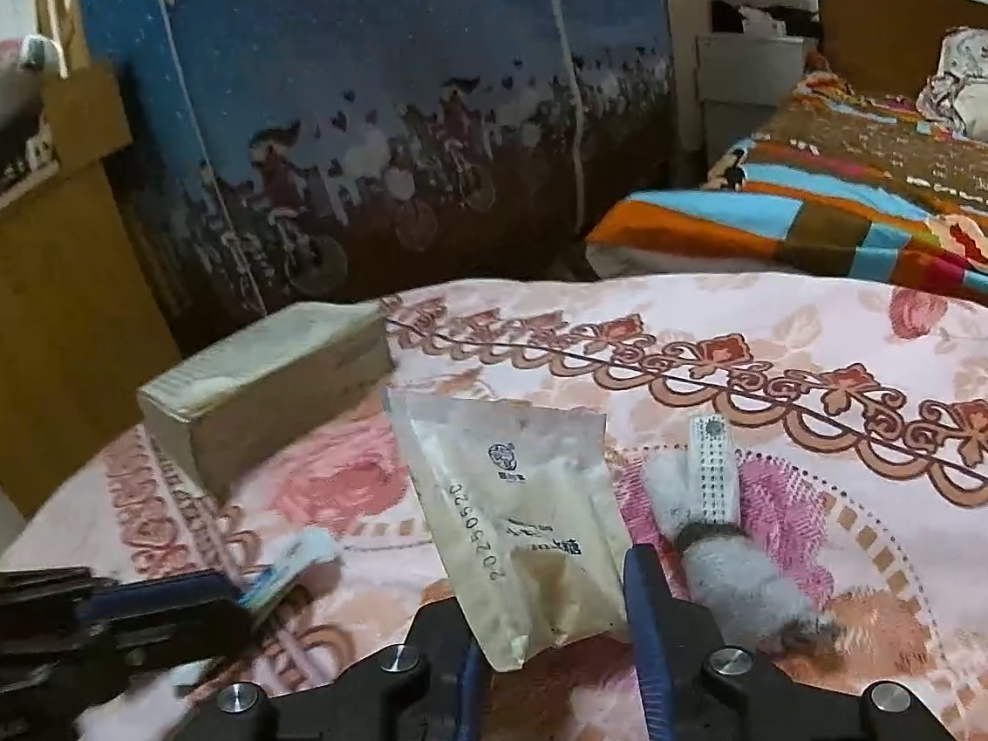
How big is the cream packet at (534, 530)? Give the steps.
Real span ≈ 5.3 cm
Edges: (490, 401), (573, 640)
Span in the image = sqrt((573 - 490)^2 + (640 - 401)^2) = 253 px
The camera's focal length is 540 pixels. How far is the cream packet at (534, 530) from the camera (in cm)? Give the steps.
Depth = focal length * real span / span in the image = 540 * 5.3 / 253 = 11.3 cm
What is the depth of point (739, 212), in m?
0.48
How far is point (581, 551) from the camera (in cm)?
10.8
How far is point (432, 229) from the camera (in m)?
0.85
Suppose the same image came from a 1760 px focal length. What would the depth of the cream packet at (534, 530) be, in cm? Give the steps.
Depth = focal length * real span / span in the image = 1760 * 5.3 / 253 = 36.9 cm
